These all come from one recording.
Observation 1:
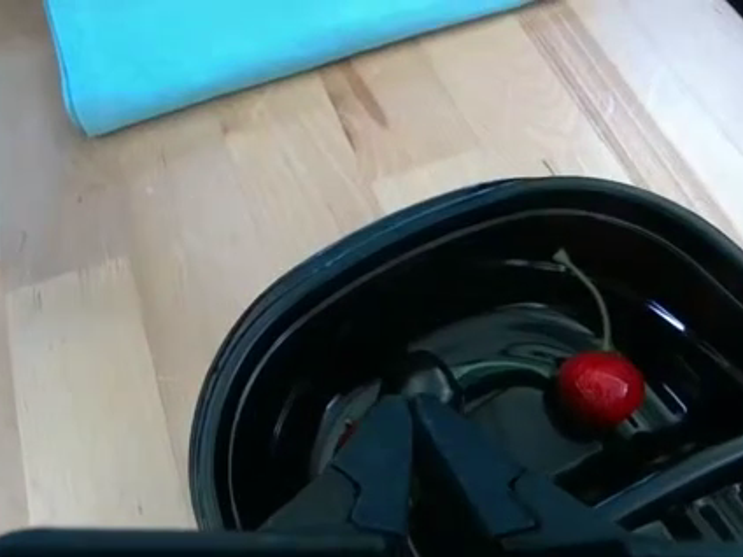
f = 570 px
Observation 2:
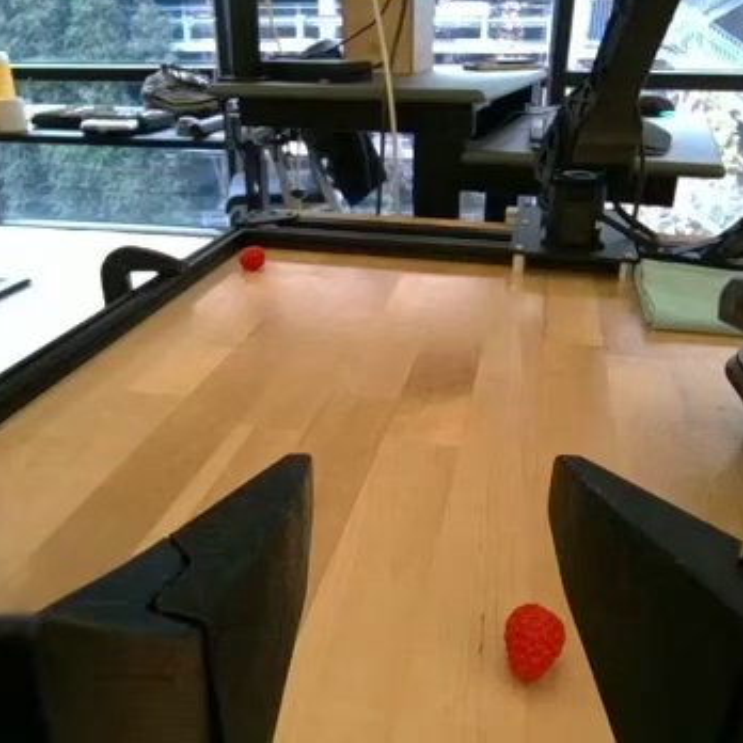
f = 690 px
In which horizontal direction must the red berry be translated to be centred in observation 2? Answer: Left
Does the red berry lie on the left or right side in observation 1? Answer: Right
